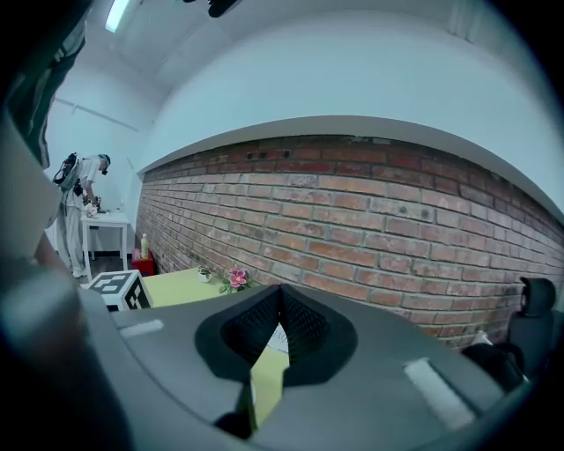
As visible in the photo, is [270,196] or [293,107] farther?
[270,196]

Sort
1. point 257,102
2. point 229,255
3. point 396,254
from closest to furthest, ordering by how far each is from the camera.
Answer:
point 396,254
point 257,102
point 229,255

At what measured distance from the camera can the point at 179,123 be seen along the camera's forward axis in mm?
732

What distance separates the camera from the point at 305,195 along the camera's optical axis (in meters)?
0.472

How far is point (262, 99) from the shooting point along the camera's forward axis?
0.417 metres

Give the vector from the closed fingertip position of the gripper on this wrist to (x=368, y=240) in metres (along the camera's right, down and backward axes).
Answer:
(0.280, 0.004, -0.273)

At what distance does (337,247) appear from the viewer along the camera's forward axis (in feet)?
1.362

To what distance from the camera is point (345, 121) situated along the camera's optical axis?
1.066 ft

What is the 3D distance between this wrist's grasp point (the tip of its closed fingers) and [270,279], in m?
0.429

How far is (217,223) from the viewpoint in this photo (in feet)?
2.083

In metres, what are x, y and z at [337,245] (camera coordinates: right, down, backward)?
(0.179, 0.076, -0.417)

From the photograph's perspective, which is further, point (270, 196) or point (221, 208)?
point (221, 208)

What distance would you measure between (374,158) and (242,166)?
0.555 metres

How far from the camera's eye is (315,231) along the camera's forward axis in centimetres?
44.8

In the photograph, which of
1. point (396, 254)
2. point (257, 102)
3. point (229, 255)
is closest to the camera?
point (396, 254)

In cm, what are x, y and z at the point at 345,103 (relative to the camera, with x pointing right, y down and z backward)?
(18.5, -35.3, -29.7)

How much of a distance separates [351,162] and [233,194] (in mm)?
513

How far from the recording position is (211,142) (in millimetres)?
576

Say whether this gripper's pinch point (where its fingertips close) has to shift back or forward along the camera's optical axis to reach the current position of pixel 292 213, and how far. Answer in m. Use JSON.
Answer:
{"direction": "forward", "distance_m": 0.380}

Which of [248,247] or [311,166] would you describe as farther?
[248,247]

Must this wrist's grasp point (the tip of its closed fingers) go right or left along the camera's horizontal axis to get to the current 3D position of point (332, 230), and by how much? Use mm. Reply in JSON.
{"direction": "right", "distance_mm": 173}

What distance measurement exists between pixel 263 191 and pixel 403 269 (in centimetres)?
58.4

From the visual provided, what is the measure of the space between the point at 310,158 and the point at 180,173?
1.005m

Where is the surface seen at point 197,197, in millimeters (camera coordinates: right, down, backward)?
(-514, -149, -725)

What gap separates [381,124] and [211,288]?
2.786ft

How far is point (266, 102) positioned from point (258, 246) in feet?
1.867

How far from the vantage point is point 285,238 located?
0.488 metres
